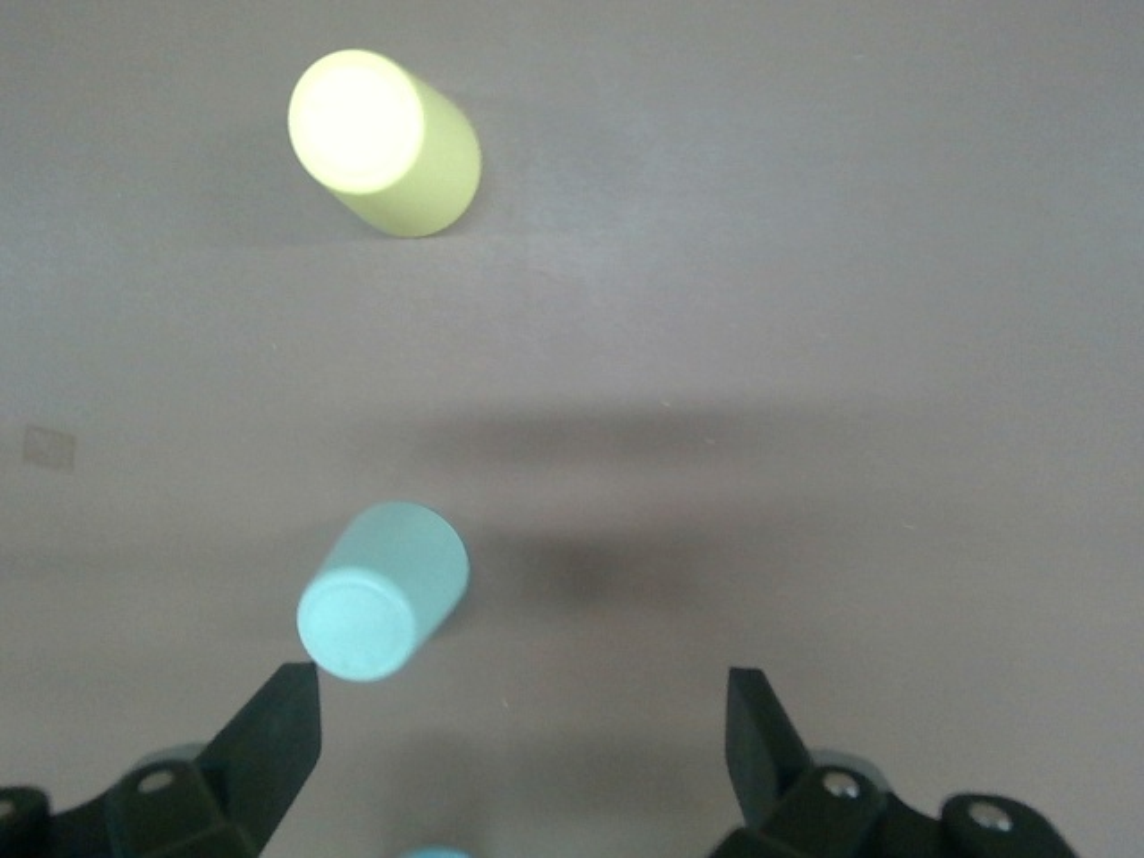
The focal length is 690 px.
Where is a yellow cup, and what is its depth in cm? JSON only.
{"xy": [390, 147], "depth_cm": 28.1}
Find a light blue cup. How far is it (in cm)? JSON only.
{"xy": [390, 580], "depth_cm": 31.1}
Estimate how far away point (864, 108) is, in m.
0.35
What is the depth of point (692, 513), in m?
0.39
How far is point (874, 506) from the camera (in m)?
0.38
